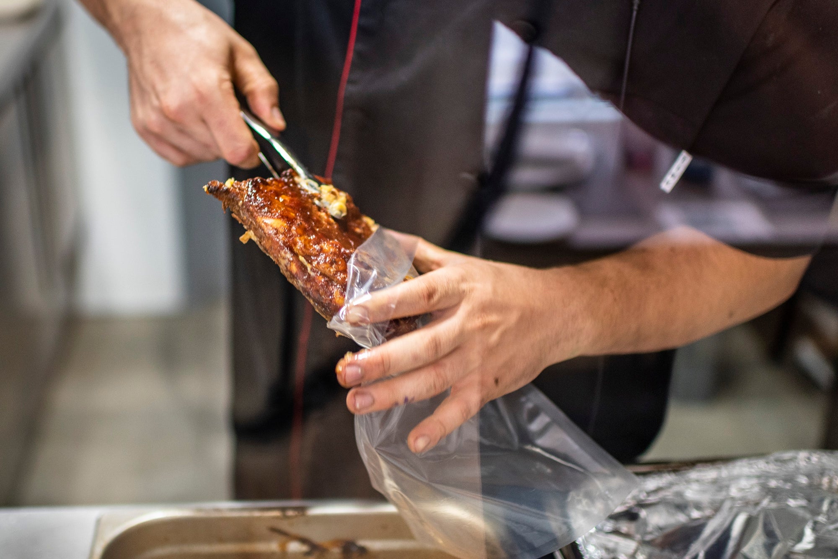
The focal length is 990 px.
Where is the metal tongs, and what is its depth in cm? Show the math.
Location: (280, 154)
Endpoints: (240, 111), (318, 195)
Size in pixels = √((318 − 240)² + (195 − 111)²) = 115 px
Physical size ≈ 8.8 cm
Distance from the camera = focal length × physical size ÷ size in pixels = 990 × 8.8 ÷ 115 = 75.8 cm
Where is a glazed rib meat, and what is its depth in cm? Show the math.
Location: (304, 236)
Endpoints: (230, 179), (413, 328)
Size in pixels = √((413 − 230)² + (328 − 179)²) = 236 px
Physical size ≈ 16.4 cm
Distance from the camera = focal length × physical size ÷ size in pixels = 990 × 16.4 ÷ 236 = 68.8 cm
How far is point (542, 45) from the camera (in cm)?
76.0
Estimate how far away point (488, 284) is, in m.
0.667
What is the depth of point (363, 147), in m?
0.875
